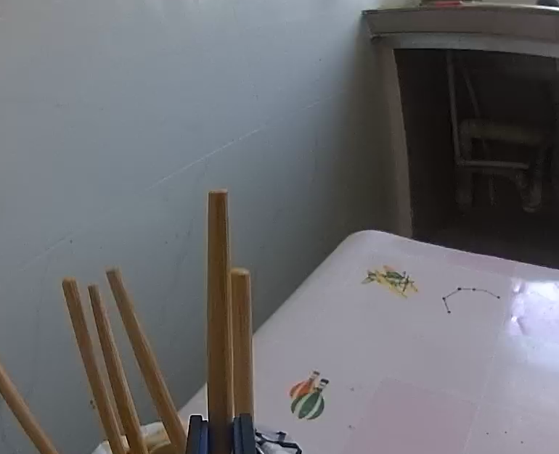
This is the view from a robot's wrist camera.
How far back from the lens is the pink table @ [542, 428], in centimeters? Somewhere near 30.1 cm.
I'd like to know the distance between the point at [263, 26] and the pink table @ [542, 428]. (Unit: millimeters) Somewhere around 756 mm.
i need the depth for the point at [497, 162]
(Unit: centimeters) Roughly 149.1 cm.
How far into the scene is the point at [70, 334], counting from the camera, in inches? 21.3 in from the camera.
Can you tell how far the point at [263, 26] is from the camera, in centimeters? I'd say 77.8 cm.
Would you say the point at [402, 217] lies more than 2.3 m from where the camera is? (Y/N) N
